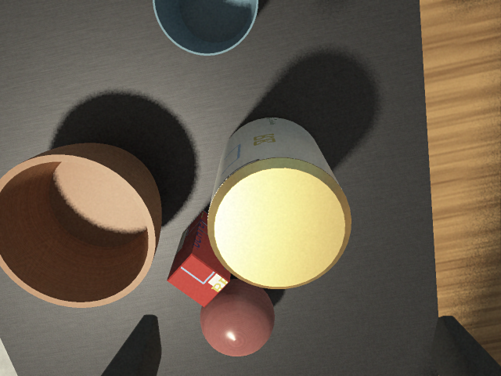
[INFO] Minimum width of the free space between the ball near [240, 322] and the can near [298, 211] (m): 0.048
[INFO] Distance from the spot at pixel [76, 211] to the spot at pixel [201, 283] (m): 0.122
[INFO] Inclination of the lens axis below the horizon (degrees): 70
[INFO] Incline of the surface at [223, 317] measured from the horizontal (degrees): 38
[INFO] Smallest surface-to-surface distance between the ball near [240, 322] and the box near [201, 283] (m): 0.014
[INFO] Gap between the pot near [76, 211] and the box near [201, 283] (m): 0.013
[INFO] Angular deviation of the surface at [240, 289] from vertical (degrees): 9
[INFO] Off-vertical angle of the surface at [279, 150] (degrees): 0
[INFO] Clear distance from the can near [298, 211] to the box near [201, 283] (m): 0.022
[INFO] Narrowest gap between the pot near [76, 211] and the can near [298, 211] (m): 0.039
